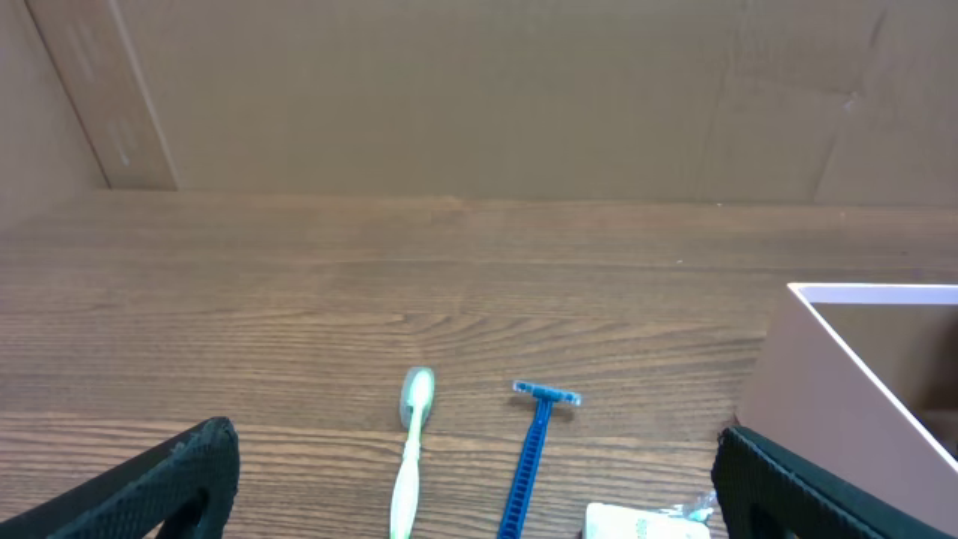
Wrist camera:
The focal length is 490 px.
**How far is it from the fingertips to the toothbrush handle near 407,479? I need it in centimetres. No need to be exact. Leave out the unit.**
18

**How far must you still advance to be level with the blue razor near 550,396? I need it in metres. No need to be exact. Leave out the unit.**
0.17

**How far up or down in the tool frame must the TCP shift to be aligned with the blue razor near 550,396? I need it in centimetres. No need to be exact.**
down by 14

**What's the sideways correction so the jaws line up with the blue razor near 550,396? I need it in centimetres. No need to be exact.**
right by 4

